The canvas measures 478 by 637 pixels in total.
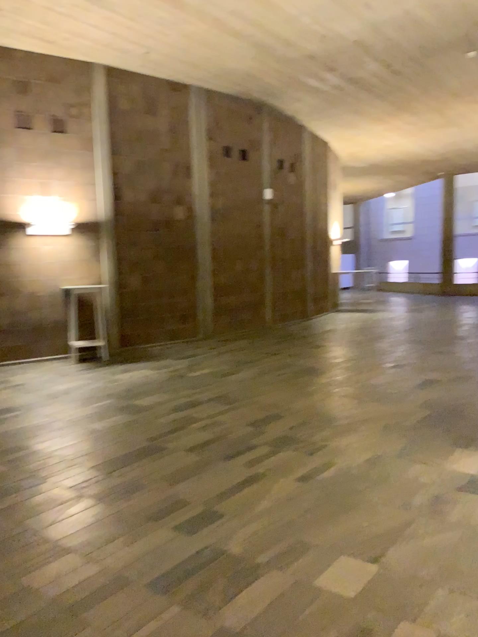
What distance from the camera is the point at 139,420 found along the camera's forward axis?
15.7 feet

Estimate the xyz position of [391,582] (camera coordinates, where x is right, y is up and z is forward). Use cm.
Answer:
(67, -119, 234)

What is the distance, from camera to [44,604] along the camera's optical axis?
225 cm

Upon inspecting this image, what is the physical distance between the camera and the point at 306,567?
2465 mm

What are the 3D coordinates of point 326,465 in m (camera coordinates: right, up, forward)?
(0.61, -1.07, 3.68)

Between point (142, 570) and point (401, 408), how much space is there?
3126 millimetres

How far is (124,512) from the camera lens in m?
3.05

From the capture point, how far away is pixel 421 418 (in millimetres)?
4602

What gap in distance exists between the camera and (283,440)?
165 inches

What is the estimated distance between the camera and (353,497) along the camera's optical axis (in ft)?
10.4

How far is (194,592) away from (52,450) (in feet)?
7.17

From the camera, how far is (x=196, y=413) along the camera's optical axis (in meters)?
4.97

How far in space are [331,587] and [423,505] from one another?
39.4 inches

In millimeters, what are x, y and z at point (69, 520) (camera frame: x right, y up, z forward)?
(-944, -1171, 2975)

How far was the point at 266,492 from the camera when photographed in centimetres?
328
